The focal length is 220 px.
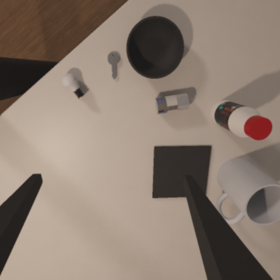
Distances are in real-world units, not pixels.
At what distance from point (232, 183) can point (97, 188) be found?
0.770ft

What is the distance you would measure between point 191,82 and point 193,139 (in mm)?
98

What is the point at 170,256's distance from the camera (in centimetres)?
47.7

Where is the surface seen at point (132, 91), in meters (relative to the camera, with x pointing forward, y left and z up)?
(0.364, 0.013, 0.079)

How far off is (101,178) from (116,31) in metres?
0.246

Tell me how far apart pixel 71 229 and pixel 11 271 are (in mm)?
162

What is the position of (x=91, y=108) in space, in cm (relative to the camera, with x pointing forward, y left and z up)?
(36.7, 7.9, 5.1)

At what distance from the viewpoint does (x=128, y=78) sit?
14.06 inches

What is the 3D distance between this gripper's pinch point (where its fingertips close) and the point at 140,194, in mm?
304

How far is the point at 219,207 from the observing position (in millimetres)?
401

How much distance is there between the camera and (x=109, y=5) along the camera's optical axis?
905 mm

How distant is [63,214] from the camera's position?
42.3 centimetres

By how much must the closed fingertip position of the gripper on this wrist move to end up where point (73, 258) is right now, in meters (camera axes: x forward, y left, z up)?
(0.325, 0.121, -0.221)

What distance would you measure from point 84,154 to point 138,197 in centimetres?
13.1

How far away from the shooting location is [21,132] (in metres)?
0.369

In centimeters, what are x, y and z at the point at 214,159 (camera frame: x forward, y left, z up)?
(41.5, -13.7, -3.6)

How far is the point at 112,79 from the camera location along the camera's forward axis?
14.01 inches

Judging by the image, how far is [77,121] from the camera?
1.218 ft

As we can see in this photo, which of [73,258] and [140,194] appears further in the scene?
[73,258]

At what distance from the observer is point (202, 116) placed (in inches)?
15.27

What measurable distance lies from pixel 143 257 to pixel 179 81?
0.361 m
